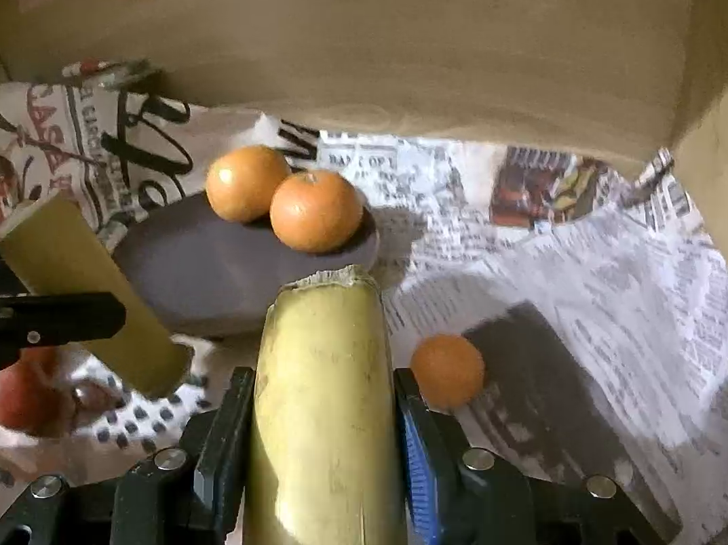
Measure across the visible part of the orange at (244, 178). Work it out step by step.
Actual size ≈ 6.3 cm
Edges: (223, 219), (263, 145)
Size in the image = √((263 - 223)² + (219 - 145)²) = 84 px
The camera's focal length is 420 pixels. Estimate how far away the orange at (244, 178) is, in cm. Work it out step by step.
Distance = focal length · actual size / size in the image = 420 · 6.3 / 84 = 31.5 cm
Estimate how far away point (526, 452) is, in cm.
17.2
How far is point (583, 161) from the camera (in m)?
0.307
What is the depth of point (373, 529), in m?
0.076
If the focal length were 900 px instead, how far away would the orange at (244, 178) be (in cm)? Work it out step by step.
Distance = focal length · actual size / size in the image = 900 · 6.3 / 84 = 67.5 cm
